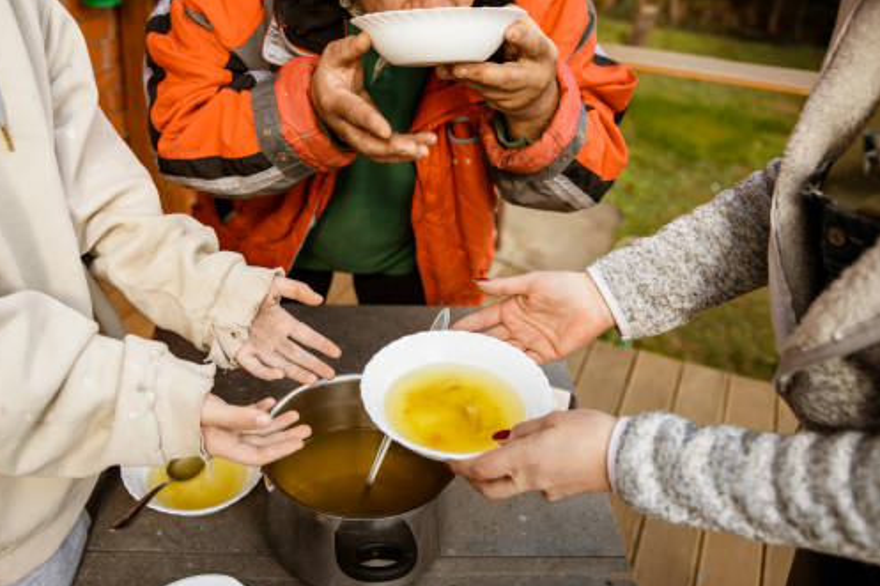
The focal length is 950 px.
(1) How much distance separates the camera from the metal soup pot? Measure in m.
Solution: ~1.002 m.
(2) Determine whether the white bowl with yellow soup at x=452, y=392 is positioned at a distance of less than 3 m from the camera. Reply YES or NO.
Solution: YES.
(3) Judging from the image, how far is the white bowl at x=455, y=354 from the metal soup pot at x=342, y=503? Measure in m.
Solution: ~0.236 m.
(4) How long would a straight line from the white bowl with yellow soup at x=452, y=392 to the point at x=836, y=222 be? Measure in m.
Solution: ~0.443 m.
(5) Of the point at x=167, y=429 and the white bowl at x=455, y=354, which one is farther from the camera?
Solution: The white bowl at x=455, y=354.
(6) Measure the point at x=261, y=55 to the point at x=167, y=429, straight line. Measure in m.
Solution: ~0.678 m.
(7) depth from camera for the point at x=261, y=55
Measure in m.
Solution: ~1.439 m.
